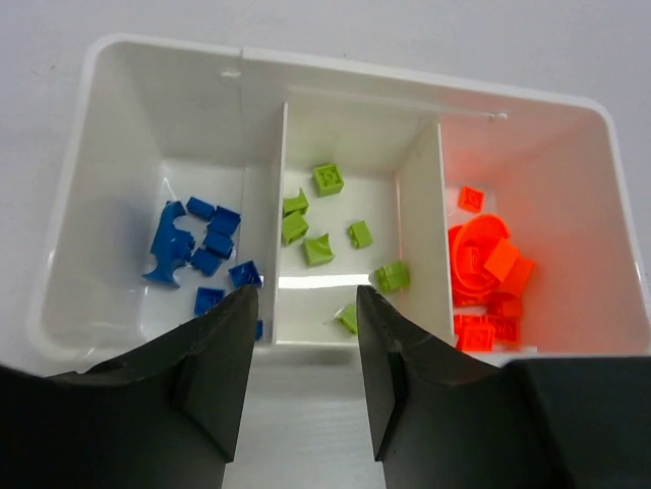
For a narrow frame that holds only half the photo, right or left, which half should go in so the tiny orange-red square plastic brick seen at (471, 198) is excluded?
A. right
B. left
B
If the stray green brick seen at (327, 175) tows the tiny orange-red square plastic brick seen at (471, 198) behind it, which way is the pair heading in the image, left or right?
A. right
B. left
B
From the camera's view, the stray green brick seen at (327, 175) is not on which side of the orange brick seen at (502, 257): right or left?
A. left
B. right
B
